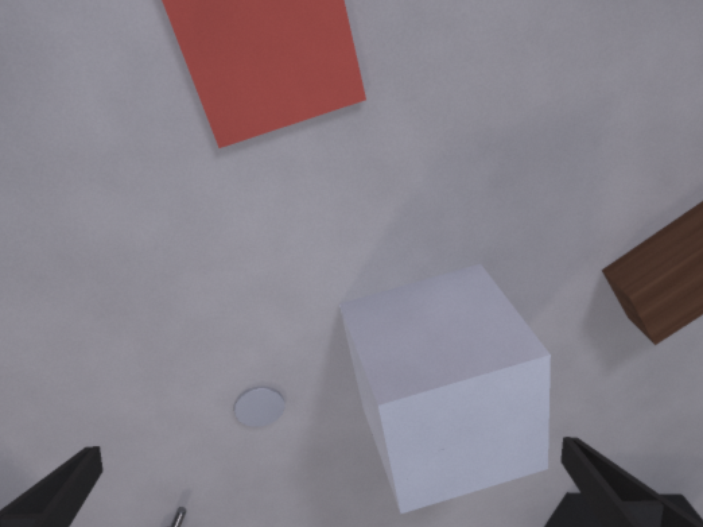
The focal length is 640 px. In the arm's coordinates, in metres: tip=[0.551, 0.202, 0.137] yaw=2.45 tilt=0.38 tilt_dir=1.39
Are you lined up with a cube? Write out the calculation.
Cube: at (450, 386)
Spot straight below the gripper: (282, 273)
Offset right in the image: about 0.041 m
Offset up in the image: about -0.012 m
Image right, in the arm's axes = (cos(yaw), sin(yaw)) = (cos(2.45), sin(2.45)) = (-0.770, 0.638)
Image up, in the arm's axes = (-sin(yaw), cos(yaw)) = (-0.638, -0.770)
Move = offset right * image right + offset up * image up = 0.041 * (-0.770, 0.638) + (-0.012) * (-0.638, -0.770) = (-0.024, 0.035) m
Goal = tip + move = (0.551, 0.202) + (-0.024, 0.035) = (0.527, 0.237) m
Distance to move = sqrt((-0.024)^2 + 0.035^2) = 0.042 m
Lined up (within 0.02 m)? 0.042 >= 0.02, so no
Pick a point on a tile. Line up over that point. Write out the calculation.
Tile: at (265, 57)
Spot straight below the gripper: (282, 273)
Offset right in the image: about -0.002 m
Offset up in the image: about 0.071 m
Image right, in the arm's axes = (cos(yaw), sin(yaw)) = (cos(2.45), sin(2.45)) = (-0.770, 0.638)
Image up, in the arm's axes = (-sin(yaw), cos(yaw)) = (-0.638, -0.770)
Move = offset right * image right + offset up * image up = -0.002 * (-0.770, 0.638) + 0.071 * (-0.638, -0.770) = (-0.044, -0.056) m
Goal = tip + move = (0.551, 0.202) + (-0.044, -0.056) = (0.507, 0.146) m
Distance to move = sqrt((-0.044)^2 + (-0.056)^2) = 0.071 m
Lined up to begin with (within 0.02 m)? 0.071 >= 0.02, so no
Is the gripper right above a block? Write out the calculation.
Block: at (696, 259)
Spot straight below the gripper: (282, 273)
Offset right in the image: about 0.146 m
Offset up in the image: about -0.004 m
Image right, in the arm's axes = (cos(yaw), sin(yaw)) = (cos(2.45), sin(2.45)) = (-0.770, 0.638)
Image up, in the arm's axes = (-sin(yaw), cos(yaw)) = (-0.638, -0.770)
Move = offset right * image right + offset up * image up = 0.146 * (-0.770, 0.638) + (-0.004) * (-0.638, -0.770) = (-0.110, 0.096) m
Goal = tip + move = (0.551, 0.202) + (-0.110, 0.096) = (0.441, 0.298) m
Distance to move = sqrt((-0.110)^2 + 0.096^2) = 0.146 m
Lined up (within 0.02 m)? 0.146 >= 0.02, so no
